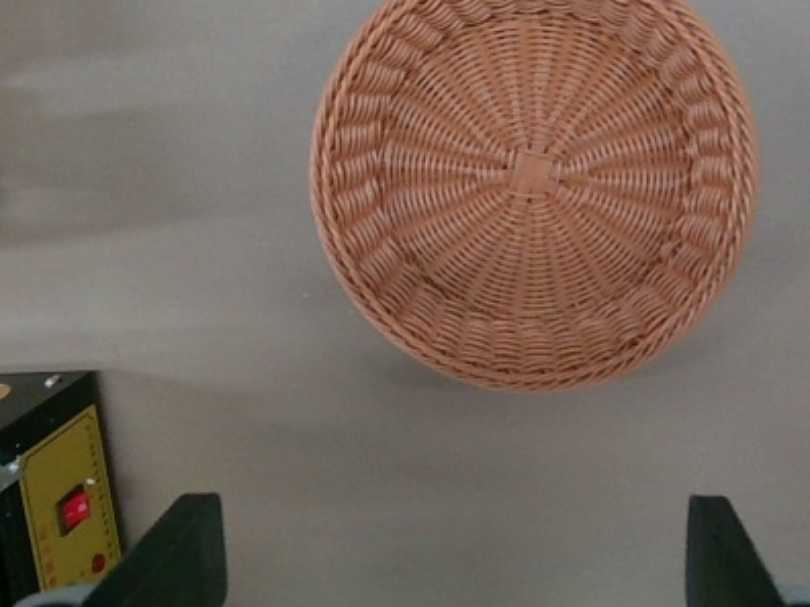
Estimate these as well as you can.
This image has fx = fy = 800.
1. sideways move needed to align with the basket near (530, 166)?
A) left 21 mm
B) right 21 mm
B
2. Along the gripper's pointing direction, would the basket near (530, 166) lie beyond a 500 mm advance?
A) No
B) Yes
A
